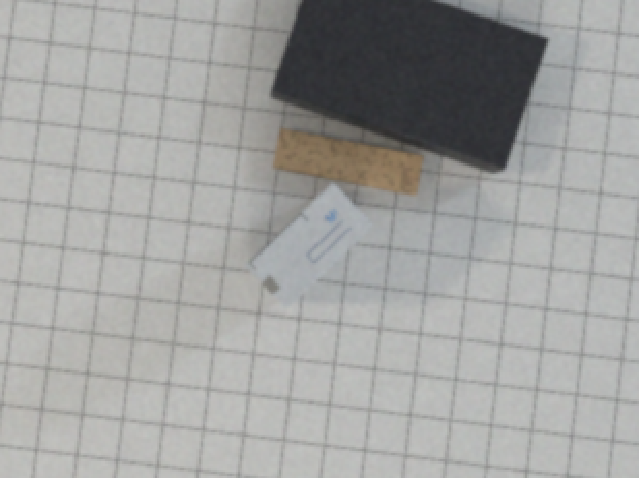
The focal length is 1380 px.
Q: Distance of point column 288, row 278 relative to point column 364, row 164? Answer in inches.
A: 4.8 inches
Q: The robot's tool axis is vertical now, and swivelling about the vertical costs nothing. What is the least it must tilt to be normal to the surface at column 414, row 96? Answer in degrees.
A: 0 deg
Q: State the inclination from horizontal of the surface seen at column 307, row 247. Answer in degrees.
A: 0 deg
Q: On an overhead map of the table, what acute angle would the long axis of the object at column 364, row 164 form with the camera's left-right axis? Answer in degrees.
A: 11 deg
